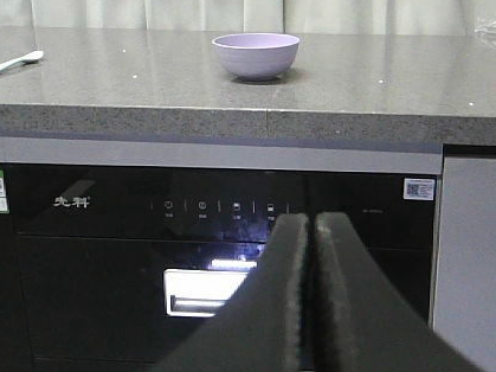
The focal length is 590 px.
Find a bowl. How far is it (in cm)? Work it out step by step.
Pixel: (250, 55)
Edge pixels: (218, 56), (295, 56)
Apparent span = 295 - 218 = 77 px
True span ≈ 11.4 cm
Distance = focal length × true span / apparent span = 590 × 11.4 / 77 = 87.4 cm
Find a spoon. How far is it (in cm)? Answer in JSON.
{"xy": [37, 55], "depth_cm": 102.0}
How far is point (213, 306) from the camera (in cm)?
85.8
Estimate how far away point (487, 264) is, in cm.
80.3
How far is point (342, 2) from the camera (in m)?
1.348
